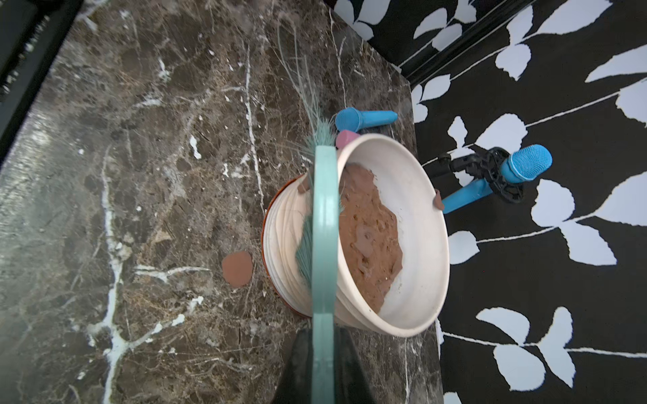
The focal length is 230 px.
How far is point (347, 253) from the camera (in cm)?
26.1
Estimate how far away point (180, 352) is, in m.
0.242
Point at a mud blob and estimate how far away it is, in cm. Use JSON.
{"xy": [237, 263], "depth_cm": 29.5}
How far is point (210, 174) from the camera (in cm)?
30.0
